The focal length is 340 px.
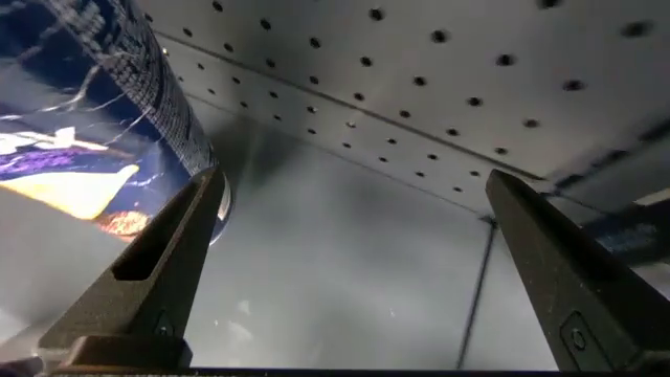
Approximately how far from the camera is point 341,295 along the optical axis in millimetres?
217

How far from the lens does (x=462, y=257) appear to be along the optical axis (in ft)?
0.76

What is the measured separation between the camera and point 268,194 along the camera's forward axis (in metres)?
0.24

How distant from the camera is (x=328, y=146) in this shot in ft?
0.81

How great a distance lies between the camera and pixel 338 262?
22.5cm

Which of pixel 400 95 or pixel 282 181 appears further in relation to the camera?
pixel 282 181

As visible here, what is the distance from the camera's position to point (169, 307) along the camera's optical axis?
80mm

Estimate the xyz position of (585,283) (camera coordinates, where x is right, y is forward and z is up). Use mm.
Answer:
(55, 74, -21)

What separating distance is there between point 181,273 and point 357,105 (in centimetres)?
13.5

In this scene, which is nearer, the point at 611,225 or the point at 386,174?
the point at 611,225

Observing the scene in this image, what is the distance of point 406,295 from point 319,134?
0.12 m

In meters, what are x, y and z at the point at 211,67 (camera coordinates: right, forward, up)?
(-0.076, 0.214, 0.076)

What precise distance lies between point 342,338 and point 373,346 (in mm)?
19

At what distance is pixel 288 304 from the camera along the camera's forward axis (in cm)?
21.3

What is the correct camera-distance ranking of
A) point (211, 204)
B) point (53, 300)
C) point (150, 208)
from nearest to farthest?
point (211, 204) → point (150, 208) → point (53, 300)

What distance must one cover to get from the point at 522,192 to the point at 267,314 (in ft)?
0.54

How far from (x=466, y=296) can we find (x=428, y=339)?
3.8cm

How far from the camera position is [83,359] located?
58mm

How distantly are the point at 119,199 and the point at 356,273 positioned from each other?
0.14 metres

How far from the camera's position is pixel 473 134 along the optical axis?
0.566ft

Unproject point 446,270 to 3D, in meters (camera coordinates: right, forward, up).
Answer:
(0.075, 0.229, -0.055)

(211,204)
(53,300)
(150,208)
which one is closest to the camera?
(211,204)
